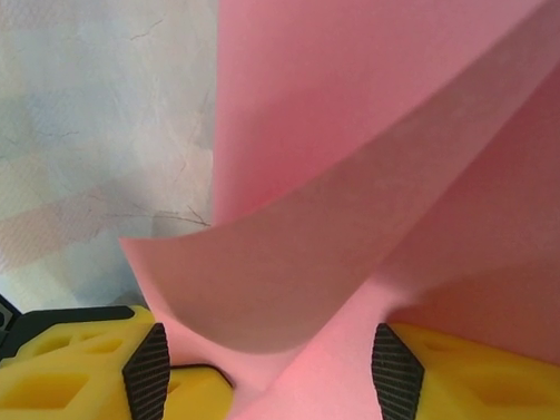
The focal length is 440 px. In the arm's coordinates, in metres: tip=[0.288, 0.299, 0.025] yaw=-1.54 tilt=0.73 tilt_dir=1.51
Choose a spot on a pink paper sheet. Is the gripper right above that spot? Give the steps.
Pink paper sheet: pixel (398, 32)
Going straight down, the gripper lands at: (309, 314)
Gap right in the image ~ 0.014 m
Gap up in the image ~ 0.063 m
Image right, in the arm's axes = (cos(yaw), sin(yaw)) = (cos(-1.54), sin(-1.54)) = (0.031, -1.000)
Image up, in the arm's axes = (-sin(yaw), cos(yaw)) = (1.000, 0.031)
Move = gap right * image right + gap up * image up = 0.014 * (0.031, -1.000) + 0.063 * (1.000, 0.031) = (0.063, -0.012) m
New position = tip + move = (0.288, 0.299) + (0.063, -0.012) = (0.351, 0.287) m
Distance to move = sqrt(0.063**2 + (-0.012)**2) = 0.064 m
Lined up (within 0.02 m)? 0.064 >= 0.02, so no
